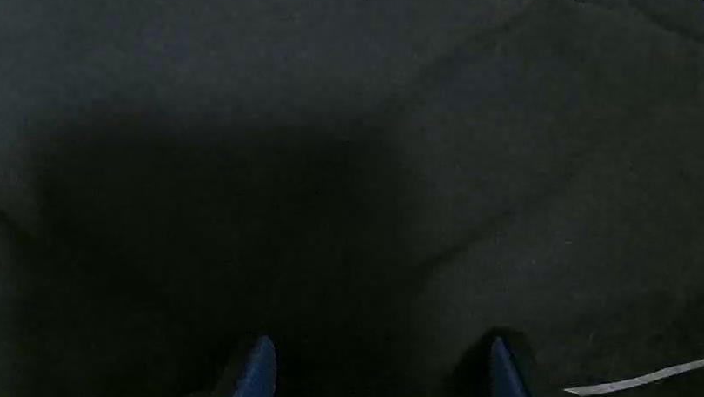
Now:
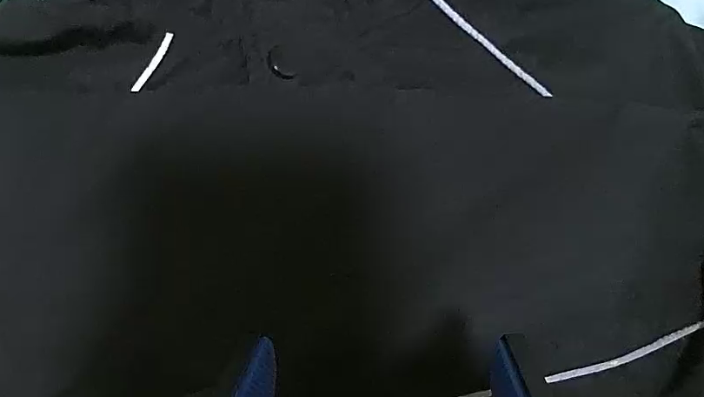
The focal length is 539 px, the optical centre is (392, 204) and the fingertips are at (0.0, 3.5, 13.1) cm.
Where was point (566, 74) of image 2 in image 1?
out of view
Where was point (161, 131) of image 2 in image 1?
[500, 19]
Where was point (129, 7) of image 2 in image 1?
out of view
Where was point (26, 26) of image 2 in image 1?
out of view
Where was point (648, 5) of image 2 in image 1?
out of view
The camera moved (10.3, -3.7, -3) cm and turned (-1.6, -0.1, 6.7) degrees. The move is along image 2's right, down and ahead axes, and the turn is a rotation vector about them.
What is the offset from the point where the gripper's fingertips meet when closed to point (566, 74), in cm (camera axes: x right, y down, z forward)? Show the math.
Same point in image 1: out of view, so can't triangulate
Depth ~ 23.3 cm
Right of the camera ~ 8.0 cm
Down from the camera ~ -6.0 cm
Offset = (right, down, depth) - fingertips = (8.0, -6.0, 23.3) - (0.0, 3.5, 13.1) = (8.0, -9.5, 10.2) cm
Between the fingers? no
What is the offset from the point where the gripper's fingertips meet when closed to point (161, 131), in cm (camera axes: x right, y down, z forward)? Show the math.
Same point in image 1: (500, 19)
Lens distortion: noticeable, but triangulation still works here
With the camera's turn undone = (500, 19) rotated by (1.6, 0.1, -6.7) degrees = (479, -10)
Shift in x = 479 - 161 = 318 px
Pixels from centre = 479 - 392 = 87 px
Depth = (focal length * move right - pixels from centre * move ahead) / shift = (539 * 10.3 - 87 * (-3)) / 318 = (5551.7 - (-261)) / 318 = 5812.7 / 318 = 18.3 cm
Right of the camera ~ -8.5 cm
Down from the camera ~ -2.7 cm
Offset = (right, down, depth) - fingertips = (-8.5, -2.7, 18.3) - (0.0, 3.5, 13.1) = (-8.5, -6.2, 5.2) cm
Between the fingers? no
